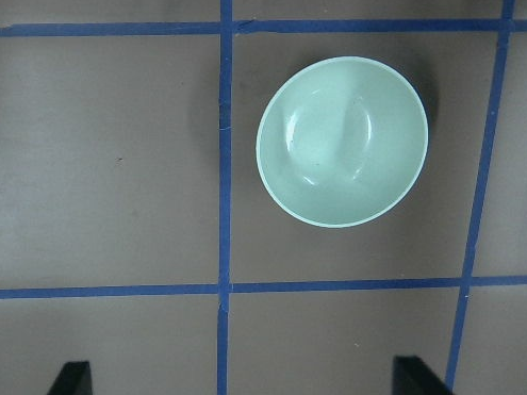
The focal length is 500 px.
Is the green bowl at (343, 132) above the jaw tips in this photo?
yes
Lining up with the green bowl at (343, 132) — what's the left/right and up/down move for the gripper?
0.111 m to the right; 0.079 m up
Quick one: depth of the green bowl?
0.435 m
